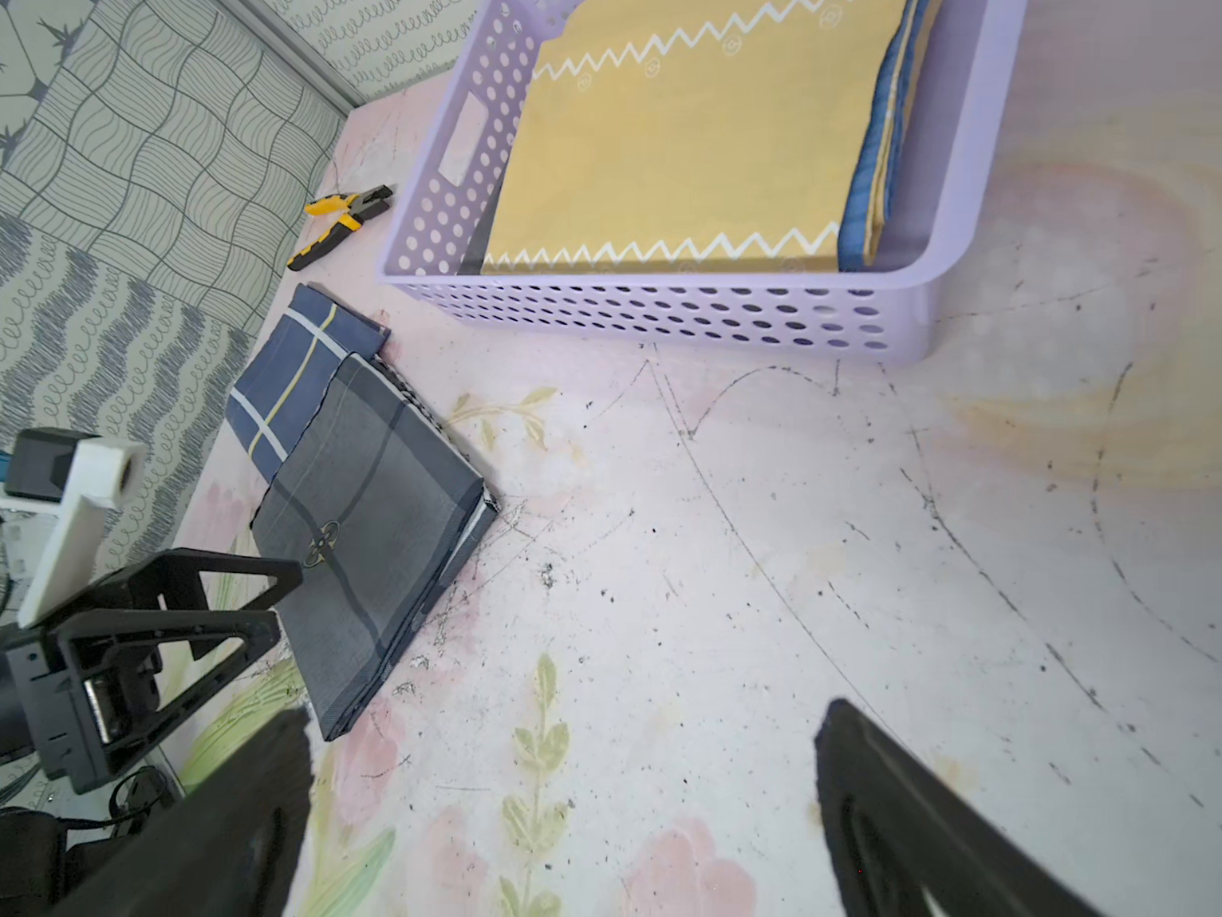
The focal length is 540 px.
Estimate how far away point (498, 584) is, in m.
0.34
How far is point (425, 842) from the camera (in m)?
0.31
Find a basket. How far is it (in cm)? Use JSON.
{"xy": [837, 313], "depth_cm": 21.2}
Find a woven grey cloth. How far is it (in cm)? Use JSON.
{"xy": [375, 509], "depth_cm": 41.3}
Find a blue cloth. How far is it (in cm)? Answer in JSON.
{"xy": [321, 333], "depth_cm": 55.1}
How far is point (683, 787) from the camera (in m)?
0.24
